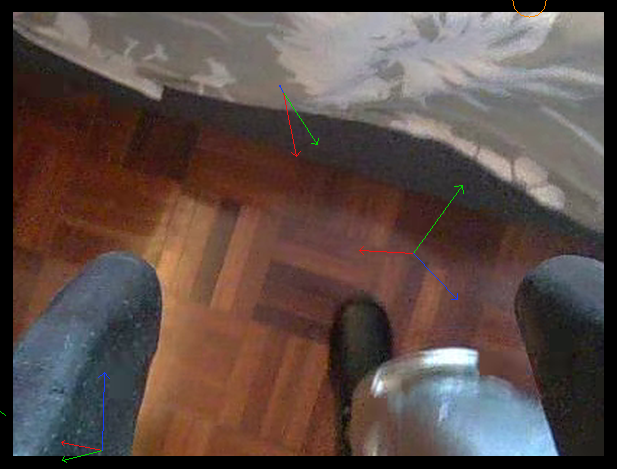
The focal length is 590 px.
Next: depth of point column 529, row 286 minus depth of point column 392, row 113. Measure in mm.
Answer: -263
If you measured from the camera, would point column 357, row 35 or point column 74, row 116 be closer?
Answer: point column 357, row 35
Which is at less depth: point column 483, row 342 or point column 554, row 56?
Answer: point column 554, row 56
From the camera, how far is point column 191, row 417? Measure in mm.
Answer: 643
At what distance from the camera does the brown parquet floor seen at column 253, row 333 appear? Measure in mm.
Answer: 651
